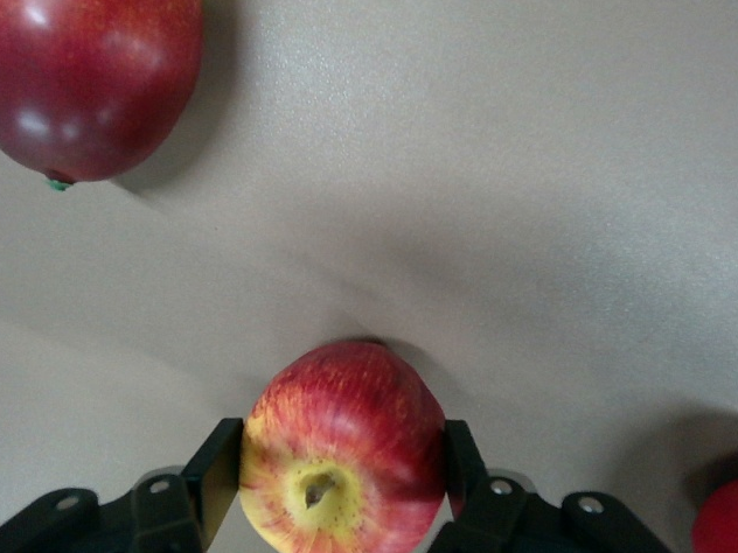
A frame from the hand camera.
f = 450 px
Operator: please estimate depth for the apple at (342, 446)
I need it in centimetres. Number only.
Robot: 13.5
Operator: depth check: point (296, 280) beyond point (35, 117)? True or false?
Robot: true
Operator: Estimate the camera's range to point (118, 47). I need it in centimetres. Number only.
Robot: 12.5
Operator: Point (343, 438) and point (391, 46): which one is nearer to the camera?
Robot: point (343, 438)
